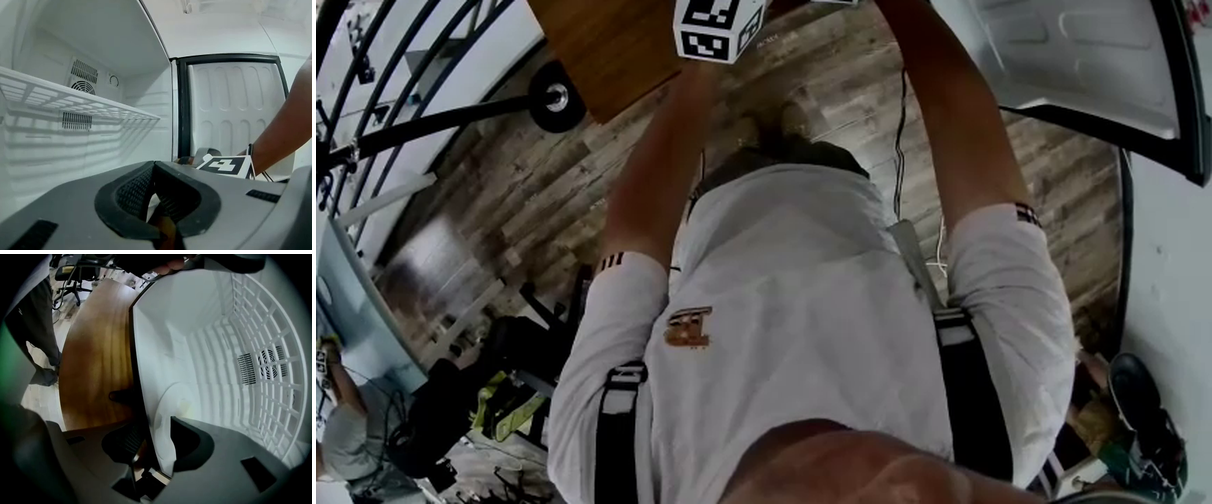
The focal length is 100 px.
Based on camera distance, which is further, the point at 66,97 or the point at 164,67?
the point at 164,67

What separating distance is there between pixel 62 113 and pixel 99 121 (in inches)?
4.94

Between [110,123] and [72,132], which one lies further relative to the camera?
[110,123]

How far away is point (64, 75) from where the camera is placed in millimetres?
190

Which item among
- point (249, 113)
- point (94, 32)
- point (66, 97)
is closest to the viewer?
point (66, 97)

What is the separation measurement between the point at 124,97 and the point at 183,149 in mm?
301

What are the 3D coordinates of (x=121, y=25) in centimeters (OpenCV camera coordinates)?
(-8.6, -24.5, 18.3)

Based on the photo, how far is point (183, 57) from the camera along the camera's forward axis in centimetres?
37.0

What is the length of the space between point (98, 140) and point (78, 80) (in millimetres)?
197

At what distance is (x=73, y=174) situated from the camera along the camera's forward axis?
22.9cm

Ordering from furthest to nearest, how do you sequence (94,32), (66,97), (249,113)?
(249,113) > (94,32) > (66,97)

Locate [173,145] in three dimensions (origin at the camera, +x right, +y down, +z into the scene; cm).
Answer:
(5.8, 7.2, 35.0)

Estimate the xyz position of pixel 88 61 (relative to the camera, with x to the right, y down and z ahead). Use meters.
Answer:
(-0.211, -0.191, 0.248)

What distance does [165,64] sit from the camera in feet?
1.16

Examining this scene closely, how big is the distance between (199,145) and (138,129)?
0.730 ft

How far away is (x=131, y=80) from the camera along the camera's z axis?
398 mm

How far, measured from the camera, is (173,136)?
1.143 ft

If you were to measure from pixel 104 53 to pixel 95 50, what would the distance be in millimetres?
33

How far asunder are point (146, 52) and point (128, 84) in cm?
15.7

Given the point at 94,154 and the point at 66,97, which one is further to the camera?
the point at 94,154

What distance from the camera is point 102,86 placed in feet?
1.03

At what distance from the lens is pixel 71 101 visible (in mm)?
115

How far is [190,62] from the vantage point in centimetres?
35.7
